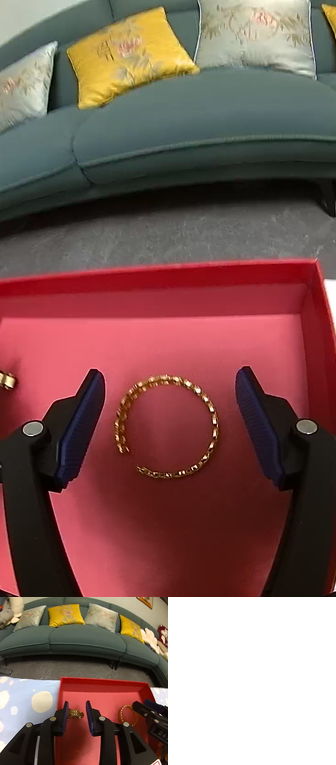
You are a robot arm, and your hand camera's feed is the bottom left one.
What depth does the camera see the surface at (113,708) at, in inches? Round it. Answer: Roughly 7 inches from the viewpoint.
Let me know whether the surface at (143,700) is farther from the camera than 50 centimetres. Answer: nope
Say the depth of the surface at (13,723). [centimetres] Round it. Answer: Close to 10 centimetres.
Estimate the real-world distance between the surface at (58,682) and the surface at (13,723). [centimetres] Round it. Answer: About 16 centimetres.
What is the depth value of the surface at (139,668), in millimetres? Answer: Looks like 1104 millimetres.
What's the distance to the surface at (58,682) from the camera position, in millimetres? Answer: 200 millimetres from the camera.
